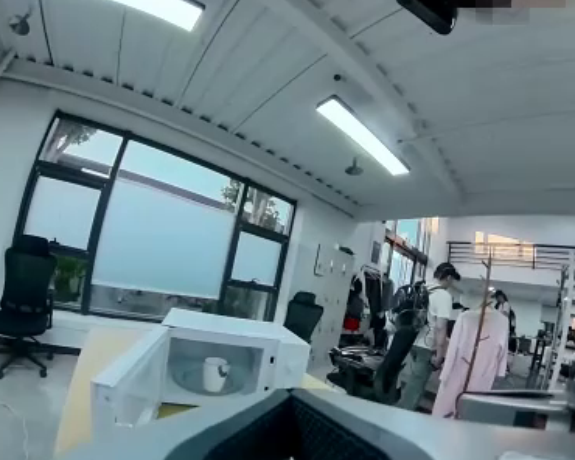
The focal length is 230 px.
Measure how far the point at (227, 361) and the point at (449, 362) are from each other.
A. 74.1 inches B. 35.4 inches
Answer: A
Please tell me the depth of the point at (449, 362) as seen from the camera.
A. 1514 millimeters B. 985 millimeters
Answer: A
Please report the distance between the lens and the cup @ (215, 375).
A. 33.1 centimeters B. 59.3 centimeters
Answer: B
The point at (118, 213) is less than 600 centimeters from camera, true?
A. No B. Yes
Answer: B
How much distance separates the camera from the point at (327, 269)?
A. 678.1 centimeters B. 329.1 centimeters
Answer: B
